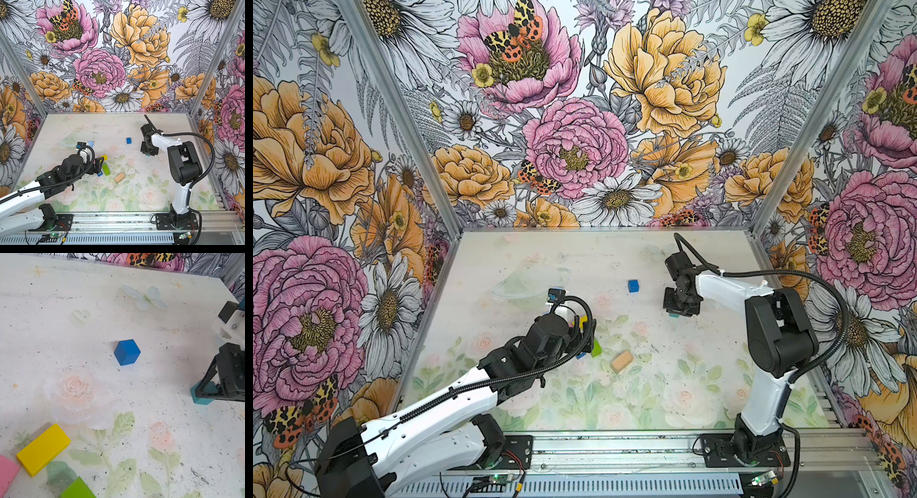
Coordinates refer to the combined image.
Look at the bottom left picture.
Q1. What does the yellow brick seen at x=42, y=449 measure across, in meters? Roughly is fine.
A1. About 0.03 m, judging by the image.

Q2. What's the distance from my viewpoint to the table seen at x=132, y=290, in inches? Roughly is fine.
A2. Estimated at 21 in.

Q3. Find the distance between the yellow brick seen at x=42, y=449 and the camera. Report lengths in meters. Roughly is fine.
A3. 0.27 m, roughly.

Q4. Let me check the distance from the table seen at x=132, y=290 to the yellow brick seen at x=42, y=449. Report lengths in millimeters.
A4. My estimate is 417 mm.

